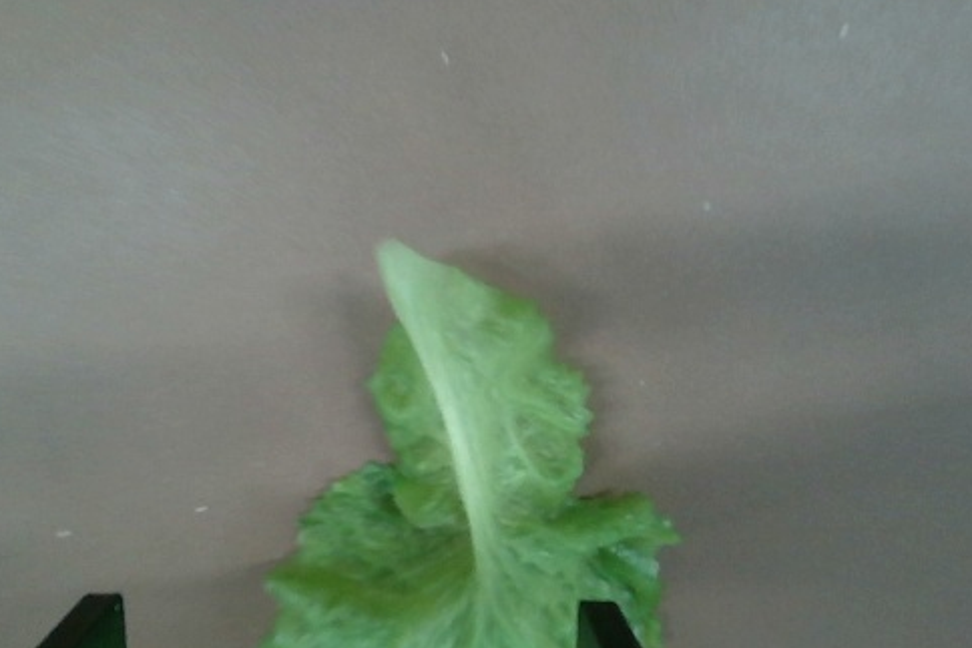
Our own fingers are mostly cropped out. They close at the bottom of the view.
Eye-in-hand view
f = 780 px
What's the straight-line gap from fingertip to the lettuce (centimeters)? Leave out the unit.
Answer: 5.1
